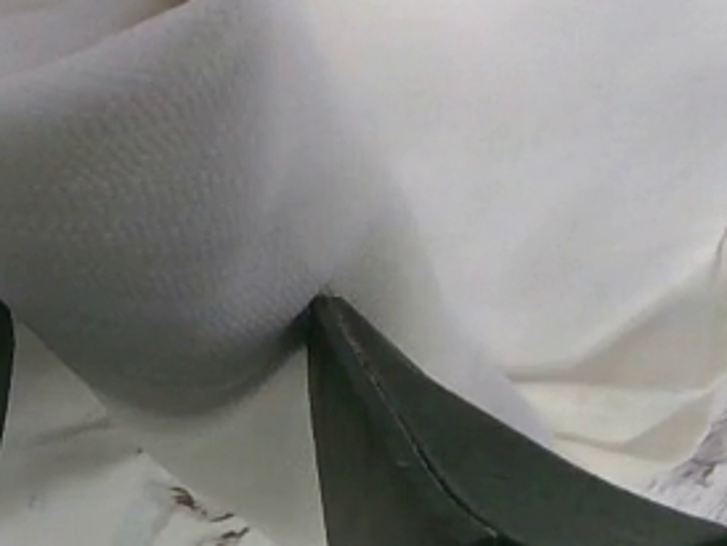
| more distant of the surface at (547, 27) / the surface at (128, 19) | the surface at (547, 27) |
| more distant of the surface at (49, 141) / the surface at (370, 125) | the surface at (370, 125) |
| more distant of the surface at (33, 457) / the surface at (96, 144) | the surface at (33, 457) |
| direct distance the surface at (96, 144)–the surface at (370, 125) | 6.9 cm |
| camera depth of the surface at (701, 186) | 25.6 cm |
